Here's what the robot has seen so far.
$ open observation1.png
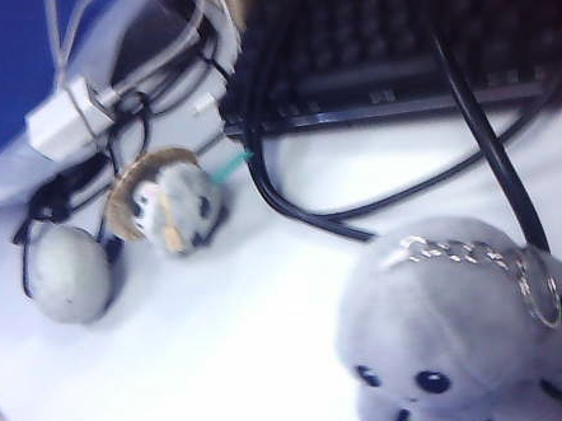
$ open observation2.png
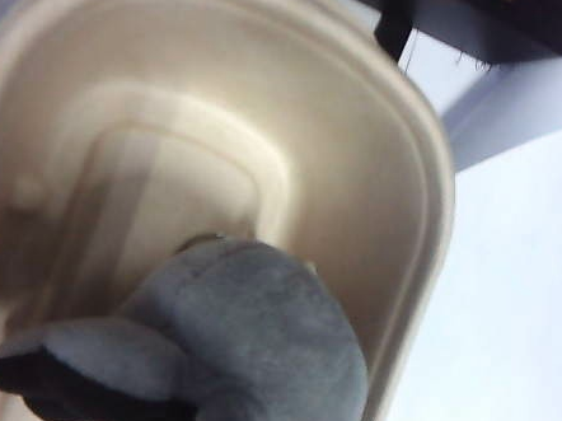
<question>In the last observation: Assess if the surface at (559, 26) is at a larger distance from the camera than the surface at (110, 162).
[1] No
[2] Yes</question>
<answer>2</answer>
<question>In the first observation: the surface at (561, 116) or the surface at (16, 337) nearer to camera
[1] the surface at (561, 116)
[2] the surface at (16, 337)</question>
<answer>1</answer>
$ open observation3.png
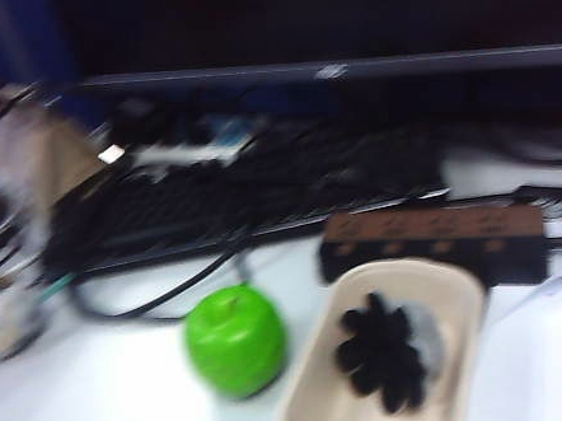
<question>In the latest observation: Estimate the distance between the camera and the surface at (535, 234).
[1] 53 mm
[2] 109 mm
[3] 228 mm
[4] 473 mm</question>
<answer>4</answer>
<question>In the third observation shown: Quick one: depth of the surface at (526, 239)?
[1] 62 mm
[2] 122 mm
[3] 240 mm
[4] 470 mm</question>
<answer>4</answer>
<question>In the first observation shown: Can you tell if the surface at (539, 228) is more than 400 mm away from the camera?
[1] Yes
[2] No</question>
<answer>2</answer>
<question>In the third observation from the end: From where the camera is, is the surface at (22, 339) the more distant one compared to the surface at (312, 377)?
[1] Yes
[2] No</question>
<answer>1</answer>
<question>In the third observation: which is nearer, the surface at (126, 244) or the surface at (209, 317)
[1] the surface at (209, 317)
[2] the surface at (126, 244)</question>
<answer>1</answer>
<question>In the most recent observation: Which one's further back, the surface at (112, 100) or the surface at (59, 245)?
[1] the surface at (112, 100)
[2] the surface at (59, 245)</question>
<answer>1</answer>
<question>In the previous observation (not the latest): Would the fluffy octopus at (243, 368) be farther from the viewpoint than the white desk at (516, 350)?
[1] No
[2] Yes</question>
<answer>1</answer>
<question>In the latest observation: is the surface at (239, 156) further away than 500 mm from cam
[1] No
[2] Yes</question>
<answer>2</answer>
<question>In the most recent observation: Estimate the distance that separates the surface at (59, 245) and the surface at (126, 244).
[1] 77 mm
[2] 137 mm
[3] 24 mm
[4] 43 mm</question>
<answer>1</answer>
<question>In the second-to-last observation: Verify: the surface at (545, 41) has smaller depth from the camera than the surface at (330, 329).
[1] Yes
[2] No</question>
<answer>2</answer>
